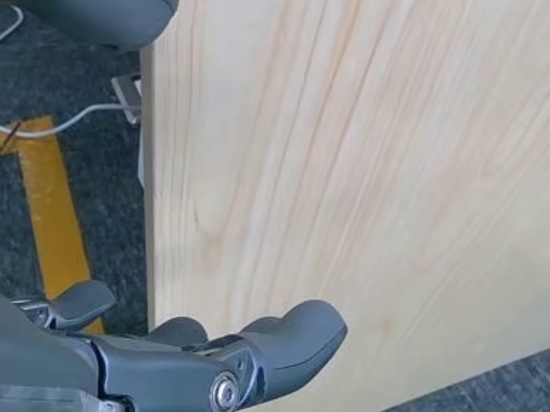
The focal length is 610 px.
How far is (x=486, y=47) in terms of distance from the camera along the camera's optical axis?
25.2cm

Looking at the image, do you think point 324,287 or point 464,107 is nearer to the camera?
point 464,107

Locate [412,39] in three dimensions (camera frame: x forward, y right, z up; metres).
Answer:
(0.228, 0.049, 0.061)

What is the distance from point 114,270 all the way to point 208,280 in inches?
19.66

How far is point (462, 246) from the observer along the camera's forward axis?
416 mm

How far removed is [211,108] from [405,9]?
7.4 centimetres

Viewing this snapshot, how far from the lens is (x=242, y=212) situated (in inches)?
10.73

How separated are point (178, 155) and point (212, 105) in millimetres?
25

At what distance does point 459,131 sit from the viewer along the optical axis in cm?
29.6

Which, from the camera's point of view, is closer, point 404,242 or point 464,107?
point 464,107

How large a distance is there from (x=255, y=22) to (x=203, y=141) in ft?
0.173

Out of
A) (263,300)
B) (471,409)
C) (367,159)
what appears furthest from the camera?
(471,409)

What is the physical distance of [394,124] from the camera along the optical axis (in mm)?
268

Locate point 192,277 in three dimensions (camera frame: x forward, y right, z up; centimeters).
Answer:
(30.3, -4.1, -3.5)

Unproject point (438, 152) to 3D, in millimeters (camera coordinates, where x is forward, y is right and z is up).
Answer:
(304, 76, 26)

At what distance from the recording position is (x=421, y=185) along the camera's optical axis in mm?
324

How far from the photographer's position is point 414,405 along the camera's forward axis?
0.747 meters

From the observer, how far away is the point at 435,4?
0.218 m

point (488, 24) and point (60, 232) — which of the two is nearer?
point (488, 24)

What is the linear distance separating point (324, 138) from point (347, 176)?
0.121ft

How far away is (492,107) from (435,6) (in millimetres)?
88

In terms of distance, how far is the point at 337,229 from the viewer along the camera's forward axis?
1.064ft

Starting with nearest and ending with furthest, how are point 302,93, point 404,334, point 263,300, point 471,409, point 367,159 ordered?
point 302,93
point 367,159
point 263,300
point 404,334
point 471,409
